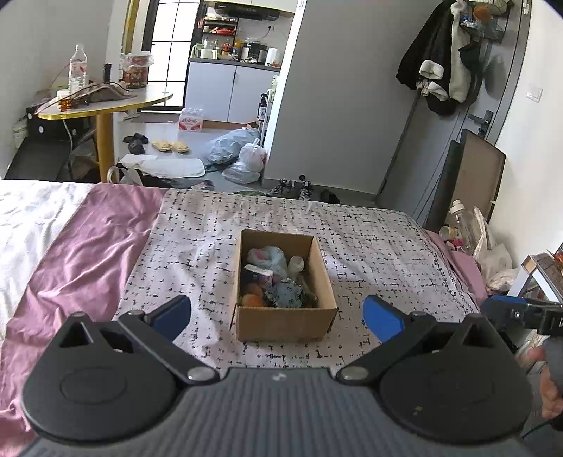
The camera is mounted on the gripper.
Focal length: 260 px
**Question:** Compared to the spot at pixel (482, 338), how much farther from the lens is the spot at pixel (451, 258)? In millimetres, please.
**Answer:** 708

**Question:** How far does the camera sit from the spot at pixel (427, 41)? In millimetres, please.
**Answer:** 1054

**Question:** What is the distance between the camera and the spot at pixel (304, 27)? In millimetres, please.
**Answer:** 1173

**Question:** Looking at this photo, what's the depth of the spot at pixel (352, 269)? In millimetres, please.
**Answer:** 637

